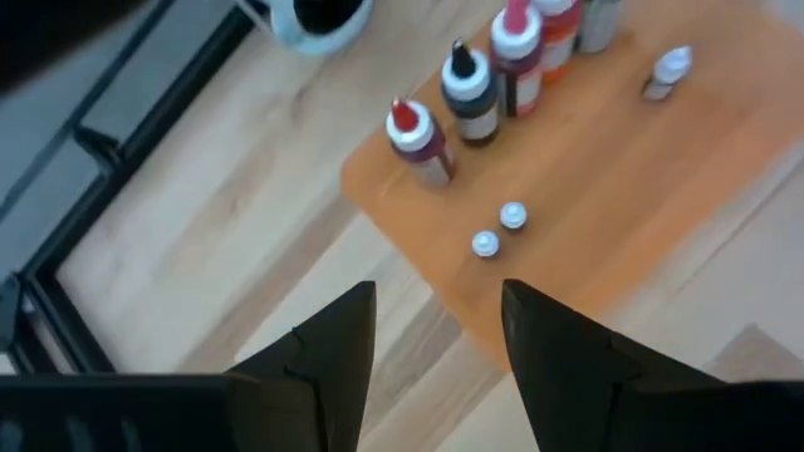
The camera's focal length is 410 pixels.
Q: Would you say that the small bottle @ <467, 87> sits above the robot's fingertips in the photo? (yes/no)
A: Yes
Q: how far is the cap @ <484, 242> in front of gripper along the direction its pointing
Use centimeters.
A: ~16.4 centimeters
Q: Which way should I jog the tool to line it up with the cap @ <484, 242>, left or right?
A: Right
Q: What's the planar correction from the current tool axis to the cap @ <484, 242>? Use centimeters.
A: 4.4 centimeters right, 4.9 centimeters down
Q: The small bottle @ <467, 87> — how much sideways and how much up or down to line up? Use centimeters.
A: 2.7 centimeters right, 5.3 centimeters up
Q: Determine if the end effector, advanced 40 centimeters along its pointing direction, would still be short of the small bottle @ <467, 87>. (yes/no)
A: No
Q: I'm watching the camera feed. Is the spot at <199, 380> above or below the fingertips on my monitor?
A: Below
